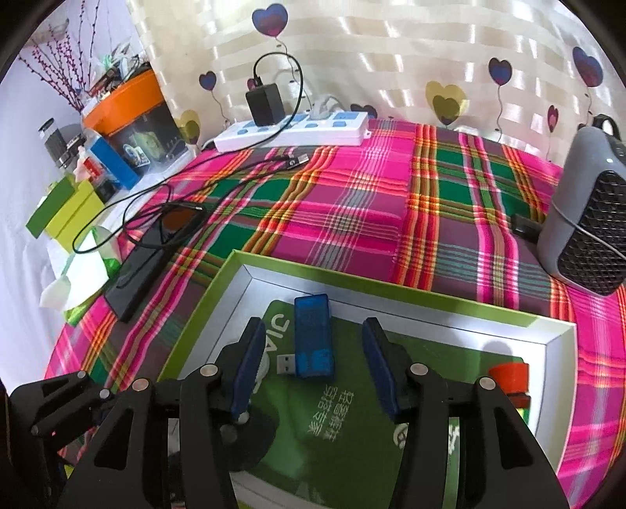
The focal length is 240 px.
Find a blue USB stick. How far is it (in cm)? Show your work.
Pixel: (312, 311)
Edges: (294, 336), (331, 335)
Size in the image = √((331 - 294)² + (336 - 335)²) = 37 px
Physical size ≈ 2.1 cm
Distance = focal length × physical size / size in the image = 240 × 2.1 / 37 = 13.6 cm
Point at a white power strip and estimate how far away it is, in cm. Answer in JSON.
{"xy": [344, 128], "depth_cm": 27.6}
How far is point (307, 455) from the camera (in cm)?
10.4
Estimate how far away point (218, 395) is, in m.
0.067
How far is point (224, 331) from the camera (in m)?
0.162
